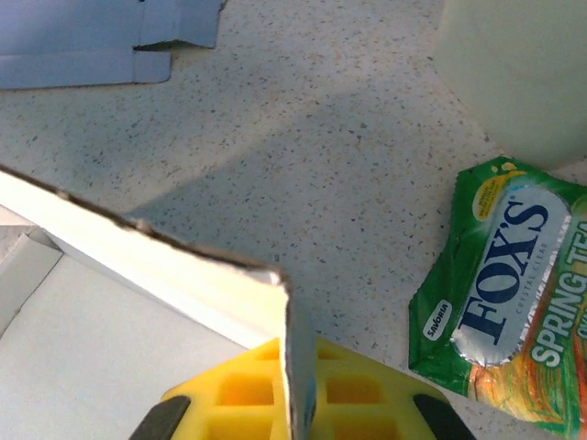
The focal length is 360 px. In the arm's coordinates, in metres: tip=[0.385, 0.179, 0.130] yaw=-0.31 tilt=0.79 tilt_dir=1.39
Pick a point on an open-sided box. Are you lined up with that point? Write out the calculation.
Open-sided box: pixel (116, 311)
Going straight down, the gripper lands at: (325, 350)
Error right in the image ~ -0.134 m
Error up in the image ~ 0.024 m
Image right, in the arm's axes = (cos(yaw), sin(yaw)) = (cos(-0.31), sin(-0.31)) = (0.952, -0.305)
Image up, in the arm's axes = (-sin(yaw), cos(yaw)) = (0.305, 0.952)
Move = error right * image right + error up * image up = -0.134 * (0.952, -0.305) + 0.024 * (0.305, 0.952) = (-0.120, 0.064) m
Goal = tip + move = (0.385, 0.179) + (-0.120, 0.064) = (0.265, 0.243) m
Length of the move = sqrt((-0.120)**2 + 0.064**2) = 0.136 m
Lined up (within 0.02 m)? 0.136 >= 0.02, so no
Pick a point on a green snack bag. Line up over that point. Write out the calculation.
Green snack bag: pixel (498, 309)
Going straight down, the gripper lands at: (325, 350)
Error right in the image ~ 0.086 m
Error up in the image ~ 0.019 m
Image right, in the arm's axes = (cos(yaw), sin(yaw)) = (cos(-0.31), sin(-0.31)) = (0.952, -0.305)
Image up, in the arm's axes = (-sin(yaw), cos(yaw)) = (0.305, 0.952)
Move = error right * image right + error up * image up = 0.086 * (0.952, -0.305) + 0.019 * (0.305, 0.952) = (0.088, -0.008) m
Goal = tip + move = (0.385, 0.179) + (0.088, -0.008) = (0.473, 0.171) m
Length of the move = sqrt(0.088**2 + (-0.008)**2) = 0.088 m
Lined up before the move (within 0.02 m)? 0.088 >= 0.02, so no
